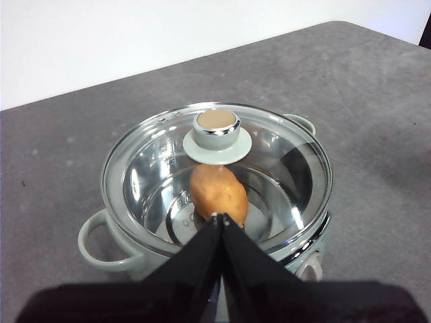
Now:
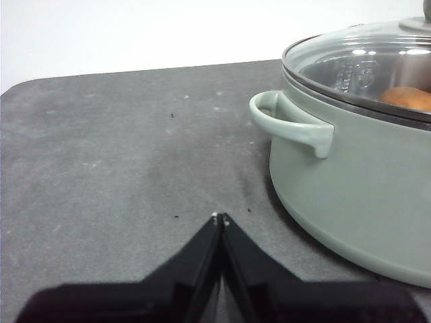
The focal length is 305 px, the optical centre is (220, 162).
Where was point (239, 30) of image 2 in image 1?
[78, 57]
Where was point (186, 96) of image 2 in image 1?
[35, 151]
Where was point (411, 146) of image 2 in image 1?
hidden
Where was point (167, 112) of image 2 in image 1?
[16, 179]
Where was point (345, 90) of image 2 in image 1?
[169, 164]
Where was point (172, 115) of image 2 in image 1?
[23, 183]
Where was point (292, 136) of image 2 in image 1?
[113, 272]
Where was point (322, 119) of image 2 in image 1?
[133, 250]
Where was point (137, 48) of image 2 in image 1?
out of view
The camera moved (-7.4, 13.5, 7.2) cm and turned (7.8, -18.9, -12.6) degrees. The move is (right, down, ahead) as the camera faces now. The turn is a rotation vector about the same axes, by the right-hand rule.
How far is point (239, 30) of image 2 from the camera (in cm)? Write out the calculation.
Same point in image 1: (78, 57)
Lens distortion: small
Corrected for the turn = (78, 57) rotated by (-7.8, 18.9, 12.6) degrees = (208, 93)
Disparity in y = 93 - 30 = 63 px
Pixels from centre = 93 - 162 = -69 px
Depth = (focal length * move down - pixels from centre * move ahead) / disparity = (305 * 13.5 - (-69) * 7.2) / 63 = (4117.5 - (-496.8)) / 63 = 4614.3 / 63 = 73.2 cm
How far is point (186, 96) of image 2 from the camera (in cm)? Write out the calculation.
Same point in image 1: (35, 151)
Lens distortion: small
Corrected for the turn = (35, 151) rotated by (-7.8, 18.9, 12.6) degrees = (155, 167)
Disparity in y = 167 - 96 = 71 px
Pixels from centre = 167 - 162 = 5 px
Depth = (focal length * move down - pixels from centre * move ahead) / disparity = (305 * 13.5 - 5 * 7.2) / 71 = (4117.5 - 36) / 71 = 4081.5 / 71 = 57.5 cm
